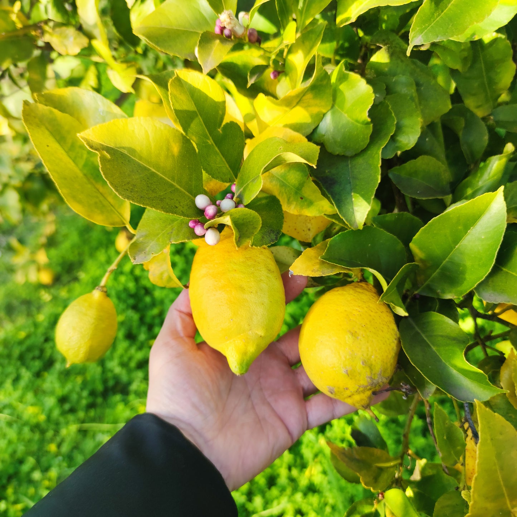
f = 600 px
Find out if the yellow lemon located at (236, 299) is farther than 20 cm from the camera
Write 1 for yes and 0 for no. 1
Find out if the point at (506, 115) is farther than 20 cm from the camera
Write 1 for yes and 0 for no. 1
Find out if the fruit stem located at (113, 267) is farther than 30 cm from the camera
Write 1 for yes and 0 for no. 1
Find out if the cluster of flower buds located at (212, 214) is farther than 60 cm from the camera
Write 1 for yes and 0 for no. 0
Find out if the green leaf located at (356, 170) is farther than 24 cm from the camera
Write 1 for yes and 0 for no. 1
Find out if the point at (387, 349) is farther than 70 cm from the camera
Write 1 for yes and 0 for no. 0
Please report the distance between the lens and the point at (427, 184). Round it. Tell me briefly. The estimated depth of the point at (427, 184) from the camera is 42 cm.
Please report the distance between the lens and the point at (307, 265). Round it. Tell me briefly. The point at (307, 265) appears at a camera distance of 39 cm.
